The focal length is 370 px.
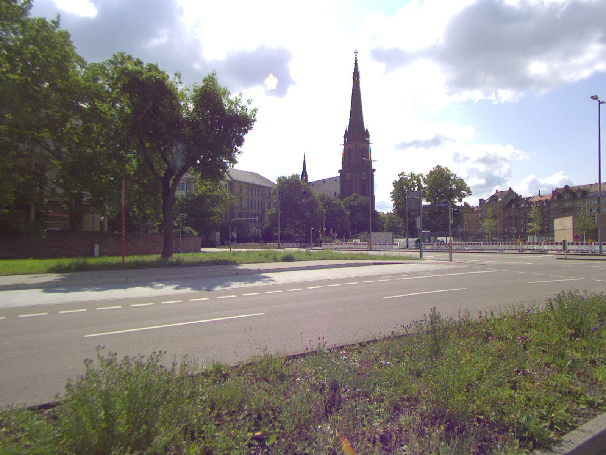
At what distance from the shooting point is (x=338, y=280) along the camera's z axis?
12034 millimetres

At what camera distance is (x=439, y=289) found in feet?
30.8

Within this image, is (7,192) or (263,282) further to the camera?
(7,192)

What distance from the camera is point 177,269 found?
1469 centimetres

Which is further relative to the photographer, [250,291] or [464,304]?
[250,291]

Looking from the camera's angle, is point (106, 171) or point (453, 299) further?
point (106, 171)

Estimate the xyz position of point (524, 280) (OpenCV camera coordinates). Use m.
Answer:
(6.65, 1.52, 11.05)

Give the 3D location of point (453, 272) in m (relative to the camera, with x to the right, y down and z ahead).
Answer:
(5.59, 1.60, 13.75)

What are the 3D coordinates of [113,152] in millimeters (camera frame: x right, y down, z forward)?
(-16336, -6235, 32569)

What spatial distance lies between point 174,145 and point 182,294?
13438mm

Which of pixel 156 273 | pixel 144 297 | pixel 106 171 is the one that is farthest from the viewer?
pixel 106 171

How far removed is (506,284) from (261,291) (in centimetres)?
675

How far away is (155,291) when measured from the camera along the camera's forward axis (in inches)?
427

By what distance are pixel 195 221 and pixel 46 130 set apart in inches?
936

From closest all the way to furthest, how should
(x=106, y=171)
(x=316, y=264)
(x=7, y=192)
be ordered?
(x=316, y=264)
(x=7, y=192)
(x=106, y=171)

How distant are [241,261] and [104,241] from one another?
81.3 feet

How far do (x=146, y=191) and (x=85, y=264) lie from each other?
25.4 m

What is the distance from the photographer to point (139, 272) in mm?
13659

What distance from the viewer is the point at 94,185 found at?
30.7 m

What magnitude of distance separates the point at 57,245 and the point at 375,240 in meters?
41.8

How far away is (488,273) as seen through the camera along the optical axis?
13197 mm

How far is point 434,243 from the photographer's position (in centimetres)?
4973

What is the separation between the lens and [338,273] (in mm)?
14104
